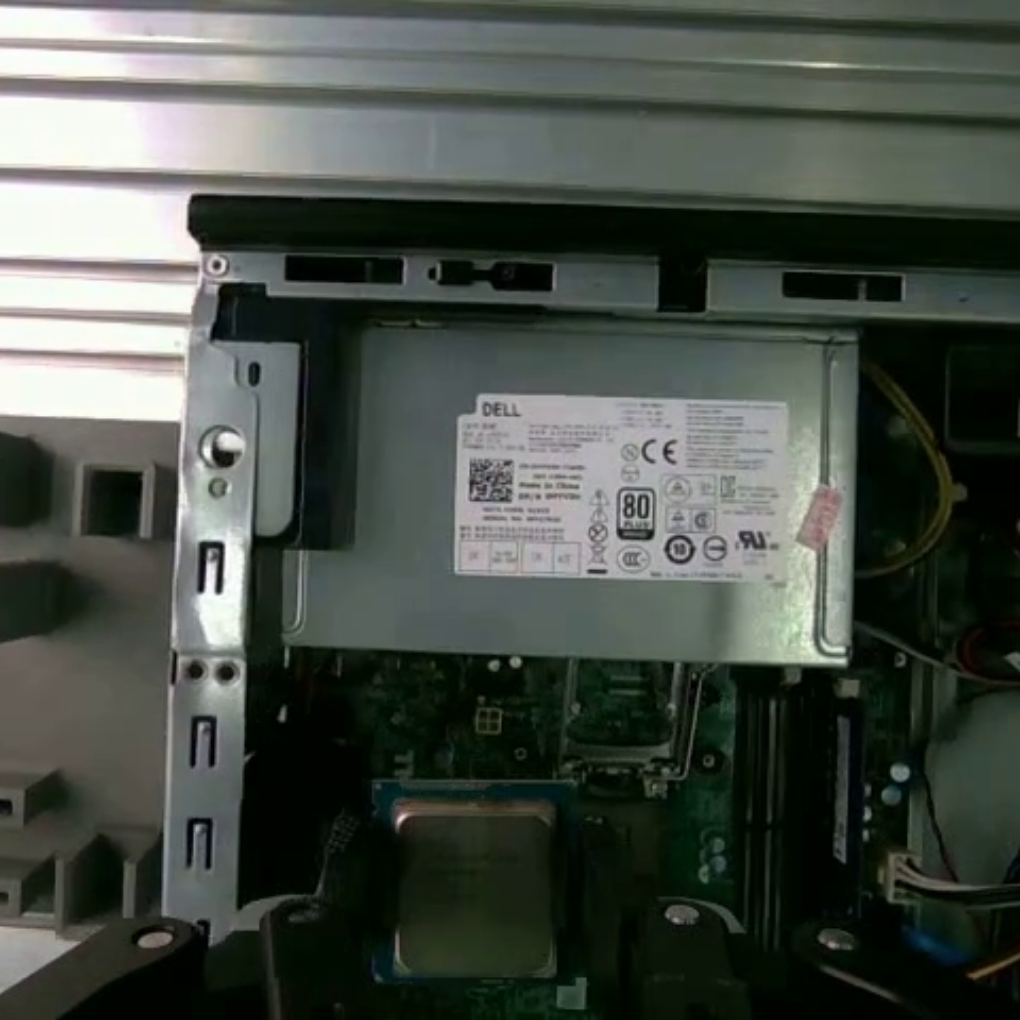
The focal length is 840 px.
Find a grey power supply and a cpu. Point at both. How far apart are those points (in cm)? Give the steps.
Grey power supply: pixel (600, 513), depth ~ 19.7 cm
Cpu: pixel (472, 880), depth ~ 14.9 cm
Offset across the image ~ 7.3 cm
Depth offset = 19.7 - 14.9 = 4.8 cm
Straight-line distance = sqrt(offset across the image**2 + depth offset**2) = sqrt(7.3**2 + 4.8**2) = 8.7 cm
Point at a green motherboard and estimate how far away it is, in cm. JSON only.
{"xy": [483, 725], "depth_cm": 32.7}
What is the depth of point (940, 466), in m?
0.256
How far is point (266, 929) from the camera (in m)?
0.103
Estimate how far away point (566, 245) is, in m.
0.187
